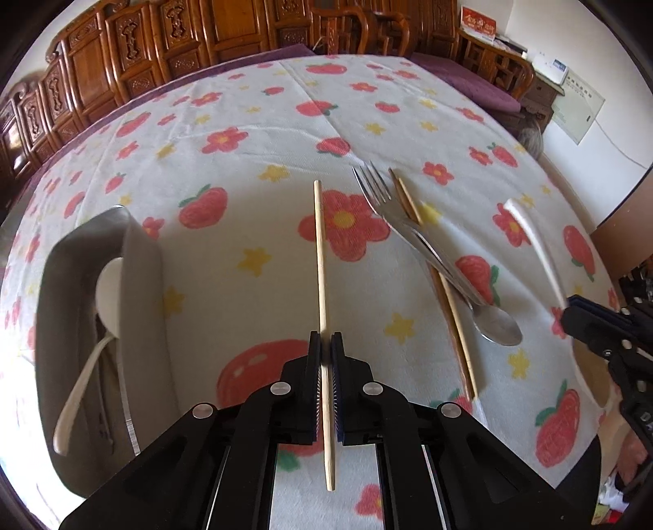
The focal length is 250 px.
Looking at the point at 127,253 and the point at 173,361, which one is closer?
the point at 127,253

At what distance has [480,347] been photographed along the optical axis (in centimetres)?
15.3

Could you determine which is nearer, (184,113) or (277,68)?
(184,113)

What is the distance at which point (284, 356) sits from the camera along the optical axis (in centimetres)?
15.1

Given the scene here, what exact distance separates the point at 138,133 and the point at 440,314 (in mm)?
482

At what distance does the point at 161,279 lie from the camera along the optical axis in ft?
0.547

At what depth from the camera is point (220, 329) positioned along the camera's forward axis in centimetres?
15.6

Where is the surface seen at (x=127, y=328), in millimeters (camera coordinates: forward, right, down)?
(105, -110, 28)

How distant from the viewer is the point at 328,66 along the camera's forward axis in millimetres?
363

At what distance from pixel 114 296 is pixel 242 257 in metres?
0.106

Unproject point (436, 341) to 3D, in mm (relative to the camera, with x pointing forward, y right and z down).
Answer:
(156, 75, 43)

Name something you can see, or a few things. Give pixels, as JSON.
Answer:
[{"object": "lone pale chopstick", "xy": [322, 261]}]

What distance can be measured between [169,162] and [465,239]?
0.325m

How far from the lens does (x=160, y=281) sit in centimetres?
16.5

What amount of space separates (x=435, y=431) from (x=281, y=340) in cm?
11.2

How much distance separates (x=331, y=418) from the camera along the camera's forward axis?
0.377ft

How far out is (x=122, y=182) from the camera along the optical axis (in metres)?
0.223

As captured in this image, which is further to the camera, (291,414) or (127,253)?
(127,253)
